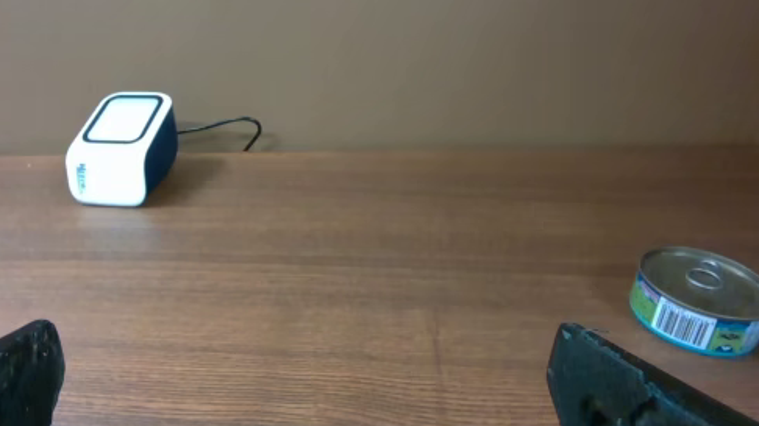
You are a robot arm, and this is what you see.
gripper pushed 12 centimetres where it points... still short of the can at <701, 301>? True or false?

True

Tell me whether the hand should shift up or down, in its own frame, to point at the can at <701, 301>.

Down

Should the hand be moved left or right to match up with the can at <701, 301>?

Right

